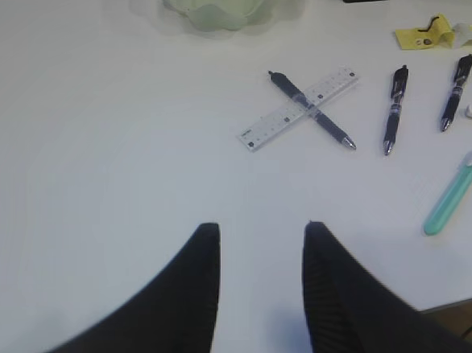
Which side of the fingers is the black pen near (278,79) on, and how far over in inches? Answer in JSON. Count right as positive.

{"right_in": 0.9}

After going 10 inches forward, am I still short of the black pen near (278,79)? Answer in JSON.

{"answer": true}

